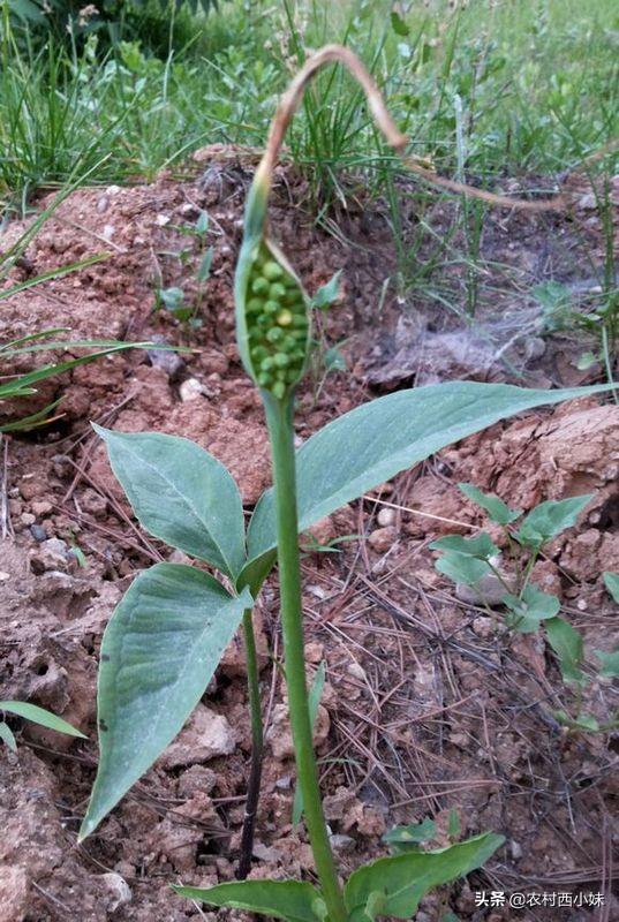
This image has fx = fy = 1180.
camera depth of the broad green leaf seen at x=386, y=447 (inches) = 11.0
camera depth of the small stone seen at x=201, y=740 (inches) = 14.0
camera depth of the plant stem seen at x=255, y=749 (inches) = 12.5
